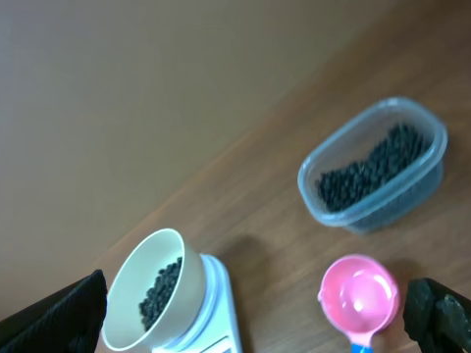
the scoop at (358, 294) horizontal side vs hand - right
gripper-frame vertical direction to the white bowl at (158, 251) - down
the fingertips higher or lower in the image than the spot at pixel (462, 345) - higher
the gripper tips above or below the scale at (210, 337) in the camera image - above
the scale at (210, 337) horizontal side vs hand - left
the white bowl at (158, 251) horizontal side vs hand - left
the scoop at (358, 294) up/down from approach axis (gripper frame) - down by 7 in
